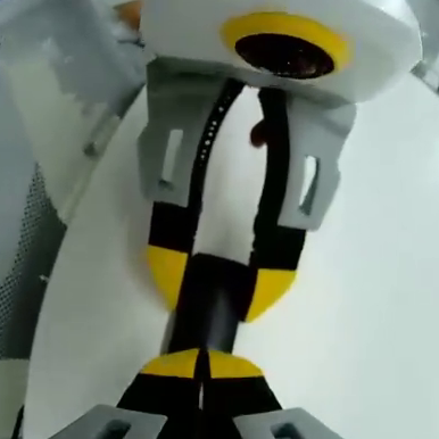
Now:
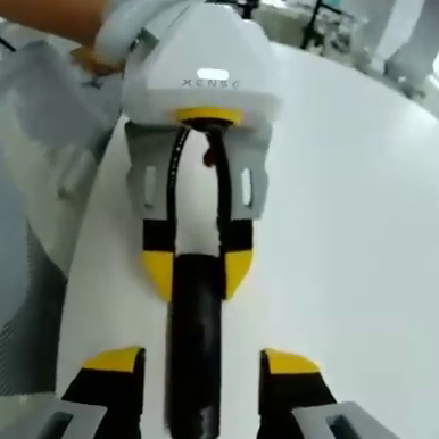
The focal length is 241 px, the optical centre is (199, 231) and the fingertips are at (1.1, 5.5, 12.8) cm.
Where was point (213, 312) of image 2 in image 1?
[227, 332]
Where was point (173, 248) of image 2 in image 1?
[190, 245]
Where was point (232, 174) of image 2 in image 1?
[292, 160]
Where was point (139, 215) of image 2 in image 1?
[149, 197]
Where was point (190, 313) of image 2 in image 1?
[198, 327]
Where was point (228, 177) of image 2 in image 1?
[286, 162]
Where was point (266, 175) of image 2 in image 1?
[338, 175]
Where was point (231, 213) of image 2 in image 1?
[280, 215]
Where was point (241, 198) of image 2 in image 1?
[298, 197]
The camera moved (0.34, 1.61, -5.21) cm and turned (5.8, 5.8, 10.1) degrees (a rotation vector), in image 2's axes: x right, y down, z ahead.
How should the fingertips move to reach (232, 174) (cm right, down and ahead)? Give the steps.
Match in image 1: (292, 160)
Lens distortion: too large to triangulate
Estimated depth ≈ 15.2 cm
Right of the camera ≈ 2.2 cm
Down from the camera ≈ -3.7 cm
From the fingertips = (right, down, depth) − fingertips = (2.2, -3.7, 15.2) − (1.1, 5.5, 12.8) = (1.1, -9.2, 2.4) cm
Between the fingers? no
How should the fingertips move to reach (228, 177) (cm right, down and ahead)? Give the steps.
Match in image 1: (286, 162)
Lens distortion: too large to triangulate
Estimated depth ≈ 15.4 cm
Right of the camera = (x − centre x) × depth / focal length = (228 − 199) × 15.4 / 241 = 1.9 cm
Down from the camera = (y − centre y) × depth / focal length = (177 − 231) × 15.4 / 241 = -3.5 cm
From the fingertips = (right, down, depth) − fingertips = (1.9, -3.5, 15.4) − (1.1, 5.5, 12.8) = (0.8, -9.0, 2.6) cm
Between the fingers? no
